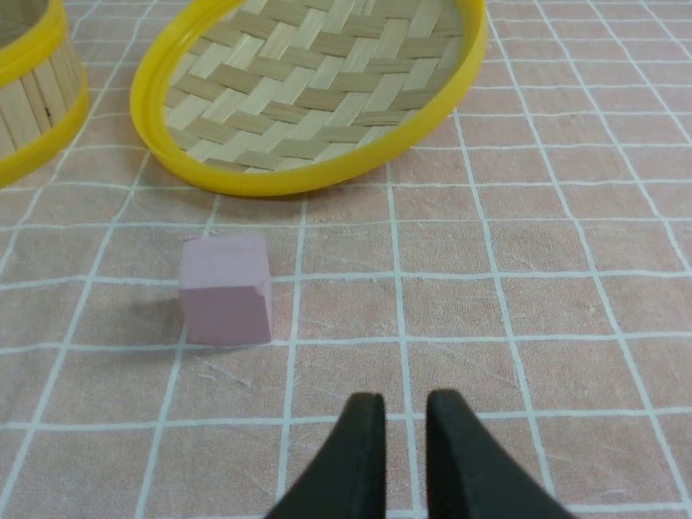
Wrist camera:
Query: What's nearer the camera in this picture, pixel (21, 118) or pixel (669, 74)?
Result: Pixel (21, 118).
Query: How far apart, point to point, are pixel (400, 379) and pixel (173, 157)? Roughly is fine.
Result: 195 millimeters.
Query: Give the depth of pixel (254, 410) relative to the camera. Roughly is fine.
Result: 257 millimeters.
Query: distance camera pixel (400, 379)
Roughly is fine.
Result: 266 millimeters.
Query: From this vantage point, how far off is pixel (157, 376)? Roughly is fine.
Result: 272 millimeters.
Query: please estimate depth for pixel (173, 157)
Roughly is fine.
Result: 377 millimeters.
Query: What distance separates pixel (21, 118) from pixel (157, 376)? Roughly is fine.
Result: 192 millimeters.
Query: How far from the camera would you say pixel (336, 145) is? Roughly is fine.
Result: 365 millimeters.
